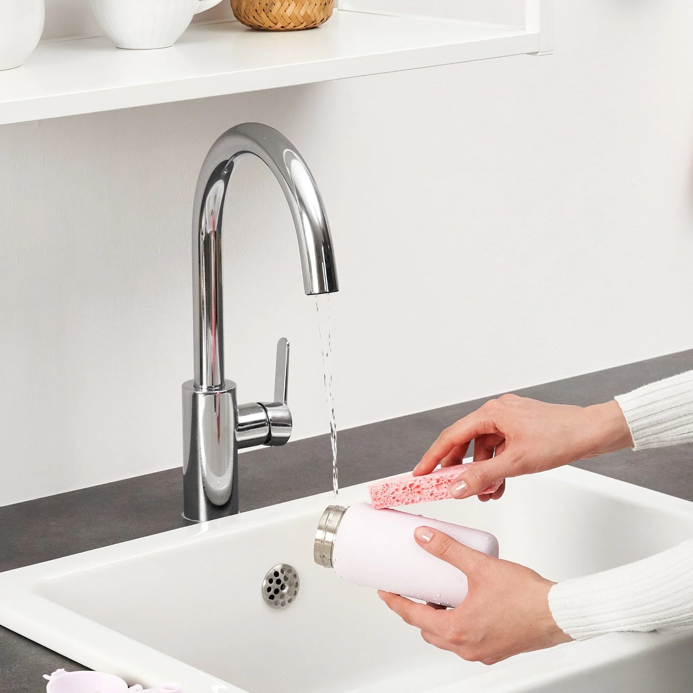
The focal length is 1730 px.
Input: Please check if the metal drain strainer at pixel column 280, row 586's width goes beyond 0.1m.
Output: No
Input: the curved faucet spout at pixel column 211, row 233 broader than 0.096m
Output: Yes
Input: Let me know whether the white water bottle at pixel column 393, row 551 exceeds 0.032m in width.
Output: Yes
